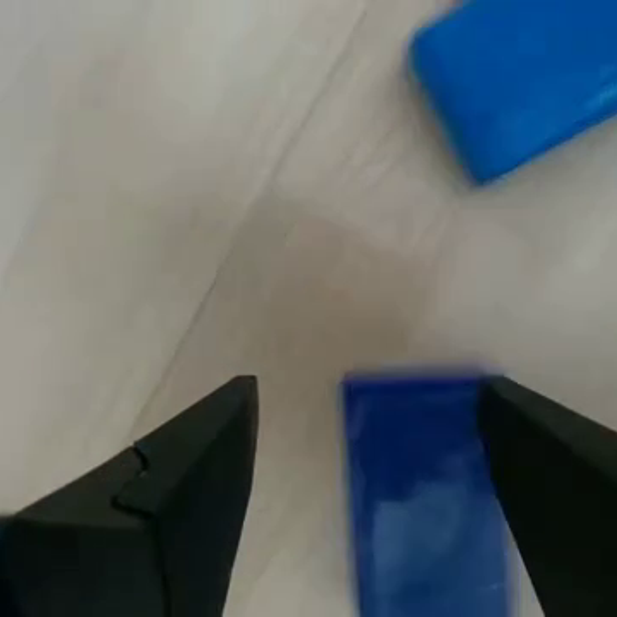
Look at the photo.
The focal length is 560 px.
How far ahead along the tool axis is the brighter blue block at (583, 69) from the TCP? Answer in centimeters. Roughly 2 centimeters.
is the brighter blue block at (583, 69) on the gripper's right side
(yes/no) Yes.
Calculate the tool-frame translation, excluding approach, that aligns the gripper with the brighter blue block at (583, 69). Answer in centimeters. Right by 4 centimeters, then up by 6 centimeters.
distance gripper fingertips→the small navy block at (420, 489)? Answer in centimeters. 2 centimeters.
